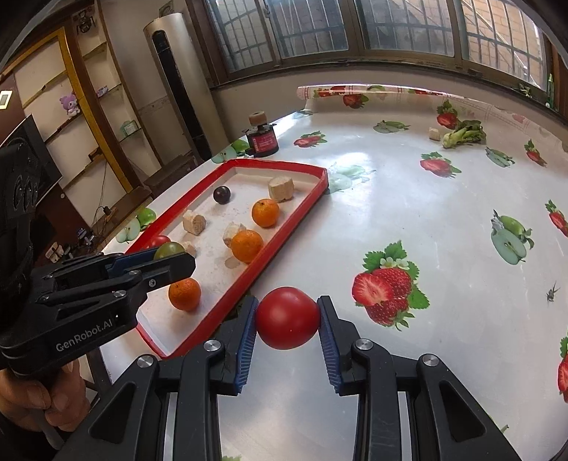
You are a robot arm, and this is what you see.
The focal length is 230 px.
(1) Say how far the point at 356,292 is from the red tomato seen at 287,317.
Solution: 117 mm
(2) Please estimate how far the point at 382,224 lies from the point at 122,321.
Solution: 258 mm
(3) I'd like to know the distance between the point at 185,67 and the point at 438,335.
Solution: 2152 mm
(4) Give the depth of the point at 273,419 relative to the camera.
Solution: 130 mm
